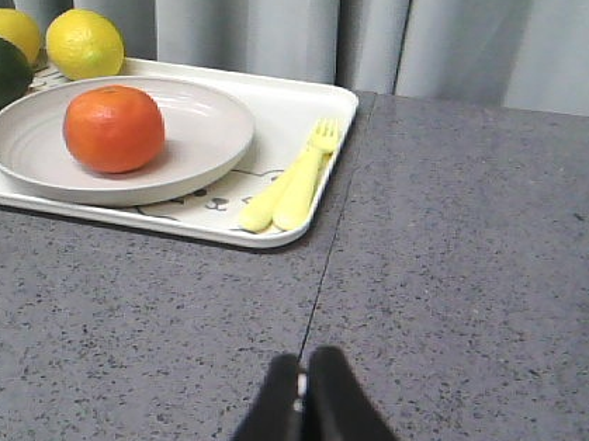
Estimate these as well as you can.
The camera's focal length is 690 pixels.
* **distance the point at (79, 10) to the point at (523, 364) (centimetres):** 50
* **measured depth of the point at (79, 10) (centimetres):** 65
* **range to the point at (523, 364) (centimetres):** 37
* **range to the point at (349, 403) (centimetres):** 9
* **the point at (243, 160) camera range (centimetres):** 55
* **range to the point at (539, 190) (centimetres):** 53
